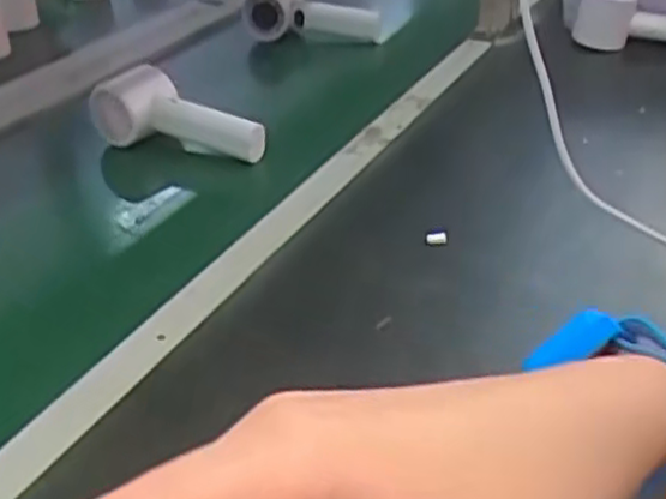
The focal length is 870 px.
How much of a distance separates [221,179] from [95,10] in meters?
0.594

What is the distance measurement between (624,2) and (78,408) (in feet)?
2.281

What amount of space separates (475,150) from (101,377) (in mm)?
405

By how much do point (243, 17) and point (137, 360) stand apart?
58.7cm

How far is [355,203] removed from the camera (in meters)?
0.637

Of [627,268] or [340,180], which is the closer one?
[627,268]

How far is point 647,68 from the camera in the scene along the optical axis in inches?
35.19

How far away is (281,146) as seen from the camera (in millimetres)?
1016

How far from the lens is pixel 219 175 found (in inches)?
27.61

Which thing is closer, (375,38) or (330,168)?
(330,168)

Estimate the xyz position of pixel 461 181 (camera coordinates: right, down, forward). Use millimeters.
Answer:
(108, -57, 734)

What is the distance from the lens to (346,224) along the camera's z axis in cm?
59.9

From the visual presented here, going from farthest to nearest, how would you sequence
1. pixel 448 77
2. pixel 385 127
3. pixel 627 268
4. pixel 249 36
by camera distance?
pixel 249 36, pixel 448 77, pixel 385 127, pixel 627 268

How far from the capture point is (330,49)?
889 millimetres

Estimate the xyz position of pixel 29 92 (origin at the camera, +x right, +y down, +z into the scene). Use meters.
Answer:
(-0.315, -0.162, 0.911)

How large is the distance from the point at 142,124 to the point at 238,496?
1.916 ft

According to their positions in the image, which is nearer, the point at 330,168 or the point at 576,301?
the point at 576,301

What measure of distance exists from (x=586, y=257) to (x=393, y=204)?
18.0cm

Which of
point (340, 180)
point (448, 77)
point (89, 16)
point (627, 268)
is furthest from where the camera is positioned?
point (89, 16)

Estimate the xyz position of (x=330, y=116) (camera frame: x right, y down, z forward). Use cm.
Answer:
(-0.3, -14.2, 93.6)

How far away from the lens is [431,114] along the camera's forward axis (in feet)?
2.485

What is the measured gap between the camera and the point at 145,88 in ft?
2.344

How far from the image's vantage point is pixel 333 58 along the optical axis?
88.5 cm
